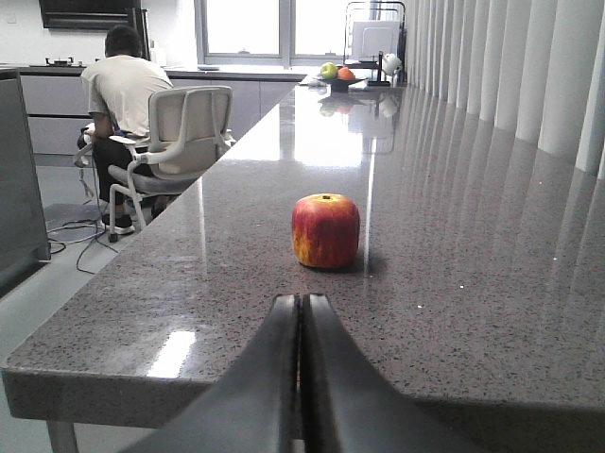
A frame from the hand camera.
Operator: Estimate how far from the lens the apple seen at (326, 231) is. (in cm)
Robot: 41.8
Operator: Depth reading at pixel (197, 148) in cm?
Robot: 223.5
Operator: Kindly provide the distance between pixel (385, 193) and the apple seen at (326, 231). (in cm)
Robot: 28.2
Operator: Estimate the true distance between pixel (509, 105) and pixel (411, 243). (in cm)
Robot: 88.8
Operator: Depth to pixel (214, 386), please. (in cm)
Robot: 8.2
